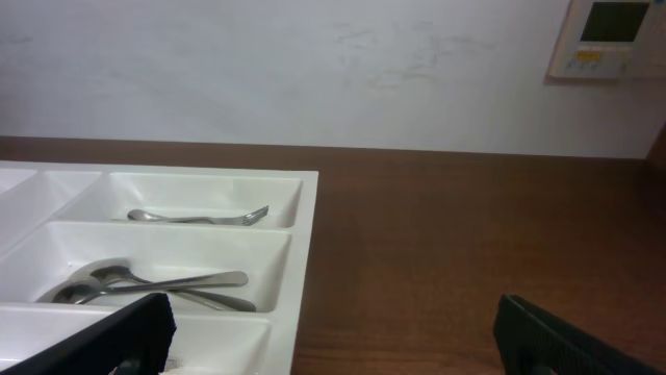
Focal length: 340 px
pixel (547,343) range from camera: 7.2 cm
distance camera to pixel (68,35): 55.0 cm
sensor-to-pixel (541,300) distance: 32.1 cm
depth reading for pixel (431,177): 53.6 cm
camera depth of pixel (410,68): 55.7 cm
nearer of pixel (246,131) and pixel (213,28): pixel (213,28)
